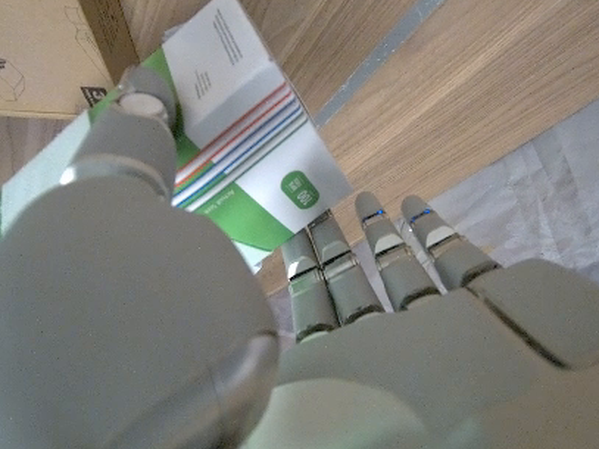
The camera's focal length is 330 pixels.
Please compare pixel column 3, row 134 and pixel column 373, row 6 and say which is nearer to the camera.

pixel column 373, row 6

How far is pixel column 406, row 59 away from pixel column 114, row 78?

approx. 26.5 centimetres

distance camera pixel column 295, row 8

approx. 28.7 centimetres

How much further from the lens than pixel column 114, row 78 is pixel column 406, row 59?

approx. 6.6 centimetres

